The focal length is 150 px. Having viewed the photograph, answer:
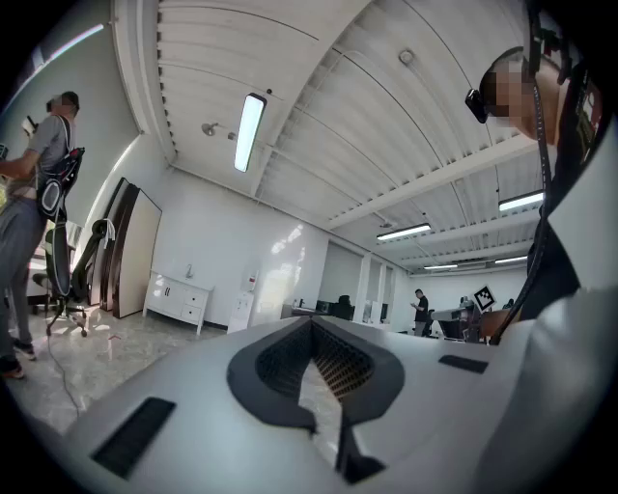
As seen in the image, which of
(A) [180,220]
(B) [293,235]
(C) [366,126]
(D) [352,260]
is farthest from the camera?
(D) [352,260]

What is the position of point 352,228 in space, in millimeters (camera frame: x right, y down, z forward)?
(1168, -505, 3832)

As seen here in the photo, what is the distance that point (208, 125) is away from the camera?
119.7 cm

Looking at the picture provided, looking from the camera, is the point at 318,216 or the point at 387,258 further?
the point at 387,258

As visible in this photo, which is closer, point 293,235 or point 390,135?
point 390,135

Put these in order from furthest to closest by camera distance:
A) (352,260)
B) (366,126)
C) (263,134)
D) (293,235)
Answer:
(352,260) > (293,235) > (263,134) > (366,126)

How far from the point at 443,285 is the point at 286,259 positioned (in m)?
6.14

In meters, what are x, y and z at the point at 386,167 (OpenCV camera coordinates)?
(1.094, -1.133, 1.785)

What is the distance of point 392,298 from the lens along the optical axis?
5.13 metres

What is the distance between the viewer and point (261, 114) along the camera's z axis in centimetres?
107.0

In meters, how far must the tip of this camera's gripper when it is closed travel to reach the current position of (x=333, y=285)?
4.13

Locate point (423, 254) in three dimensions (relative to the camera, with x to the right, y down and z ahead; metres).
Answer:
(4.000, 0.262, 4.376)

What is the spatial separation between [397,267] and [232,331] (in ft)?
19.85

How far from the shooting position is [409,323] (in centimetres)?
540.9

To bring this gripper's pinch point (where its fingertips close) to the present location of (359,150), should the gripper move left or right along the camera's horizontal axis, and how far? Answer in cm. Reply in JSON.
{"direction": "right", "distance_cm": 64.8}

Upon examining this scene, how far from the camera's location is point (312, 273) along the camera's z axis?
3563 millimetres

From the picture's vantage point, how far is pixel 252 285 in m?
2.48

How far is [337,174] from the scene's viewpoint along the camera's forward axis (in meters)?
2.16

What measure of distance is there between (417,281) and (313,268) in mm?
5103

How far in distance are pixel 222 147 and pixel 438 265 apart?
7.35 m

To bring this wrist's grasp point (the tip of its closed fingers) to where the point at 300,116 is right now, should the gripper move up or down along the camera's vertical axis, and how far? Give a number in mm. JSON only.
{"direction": "up", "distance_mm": 1566}

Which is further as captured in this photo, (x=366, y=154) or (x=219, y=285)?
(x=219, y=285)

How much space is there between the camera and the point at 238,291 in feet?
7.56

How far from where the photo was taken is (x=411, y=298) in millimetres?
5432

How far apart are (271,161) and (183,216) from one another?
2.02 meters

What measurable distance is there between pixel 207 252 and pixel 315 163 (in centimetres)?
251.3

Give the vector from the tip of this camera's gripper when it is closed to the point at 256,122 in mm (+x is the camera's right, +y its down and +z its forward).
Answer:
(-540, -1303, 1035)
